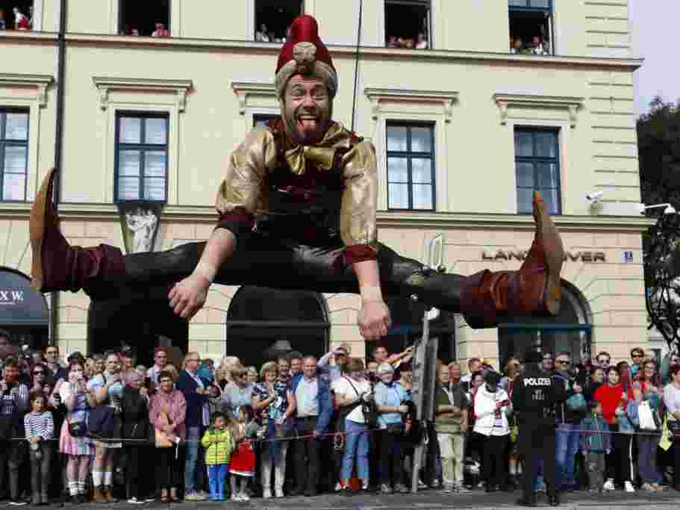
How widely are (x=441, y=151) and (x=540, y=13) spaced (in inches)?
180

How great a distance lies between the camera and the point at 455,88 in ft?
69.0

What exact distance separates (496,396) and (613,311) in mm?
8941

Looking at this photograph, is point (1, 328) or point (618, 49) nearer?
point (1, 328)

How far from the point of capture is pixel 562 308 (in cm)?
2046

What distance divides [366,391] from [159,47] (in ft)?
36.3

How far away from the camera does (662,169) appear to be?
32587 mm

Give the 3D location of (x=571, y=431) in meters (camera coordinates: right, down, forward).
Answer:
(3.22, 2.46, 12.68)

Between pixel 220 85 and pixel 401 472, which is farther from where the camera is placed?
pixel 220 85

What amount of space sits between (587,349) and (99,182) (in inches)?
446

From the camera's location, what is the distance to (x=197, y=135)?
19.9 m

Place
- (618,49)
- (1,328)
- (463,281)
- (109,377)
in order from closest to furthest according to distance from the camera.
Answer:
1. (463,281)
2. (109,377)
3. (1,328)
4. (618,49)

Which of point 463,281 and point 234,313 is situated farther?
point 234,313

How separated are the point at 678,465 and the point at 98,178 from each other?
12.7 meters

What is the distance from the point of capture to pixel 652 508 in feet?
35.1

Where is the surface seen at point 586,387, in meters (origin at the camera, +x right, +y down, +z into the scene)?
(3.61, 1.95, 13.35)

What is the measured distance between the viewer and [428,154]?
824 inches

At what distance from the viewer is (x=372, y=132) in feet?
67.1

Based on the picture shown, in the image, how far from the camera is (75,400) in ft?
37.3

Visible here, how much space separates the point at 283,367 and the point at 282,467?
1.33 m

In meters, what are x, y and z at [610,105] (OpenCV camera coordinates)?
(6.42, -3.55, 21.65)

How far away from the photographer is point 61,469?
37.9ft

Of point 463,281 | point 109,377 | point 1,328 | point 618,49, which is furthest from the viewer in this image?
point 618,49
